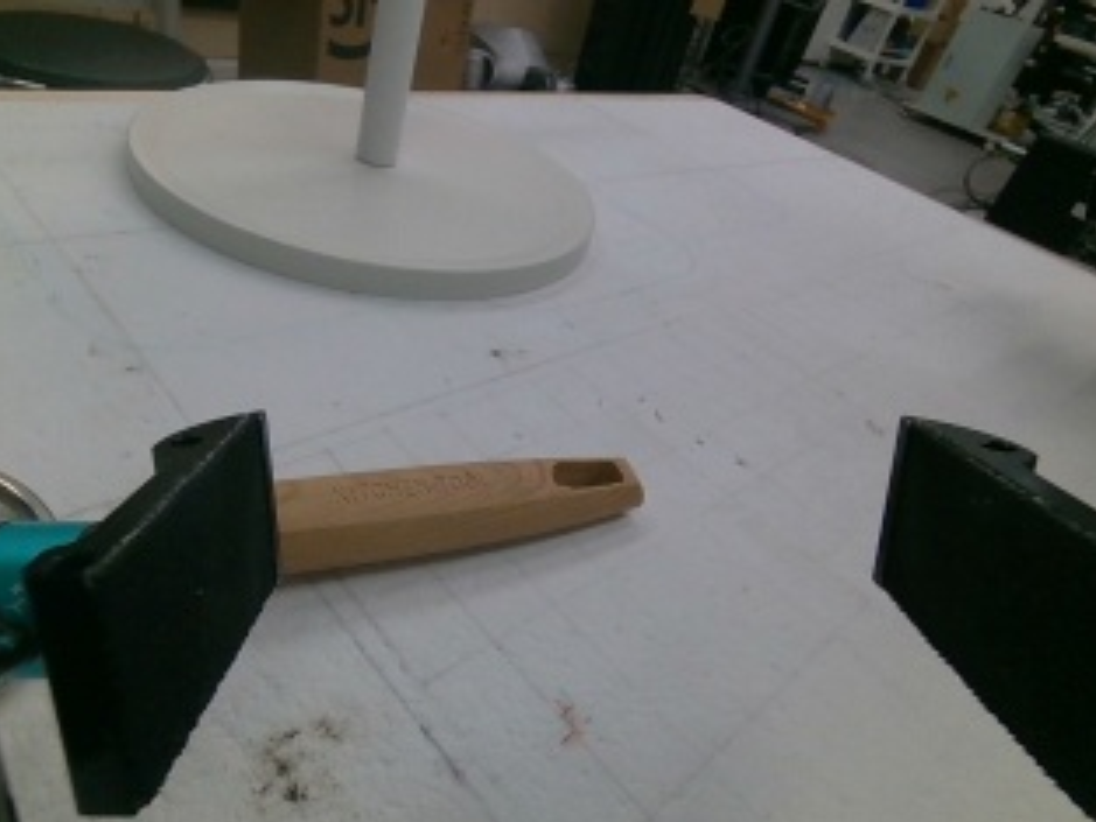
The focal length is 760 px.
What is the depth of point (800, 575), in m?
0.213
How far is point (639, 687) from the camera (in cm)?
17.1
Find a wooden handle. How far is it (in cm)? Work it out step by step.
Position in the image: (397, 515)
Opposite edges: (456, 467), (464, 547)
Apparent size = √((464 − 456)² + (547 − 467)²) = 80 px
Actual size ≈ 2.0 cm
Distance from the camera = focal length × actual size / apparent size = 760 × 2.0 / 80 = 19.0 cm
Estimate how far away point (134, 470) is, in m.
0.185
